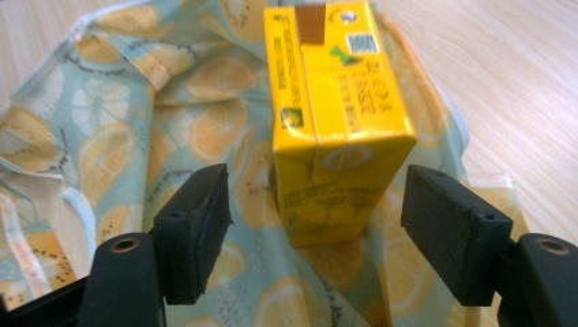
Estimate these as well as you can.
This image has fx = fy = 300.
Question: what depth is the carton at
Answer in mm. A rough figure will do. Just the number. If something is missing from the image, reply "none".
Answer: 89

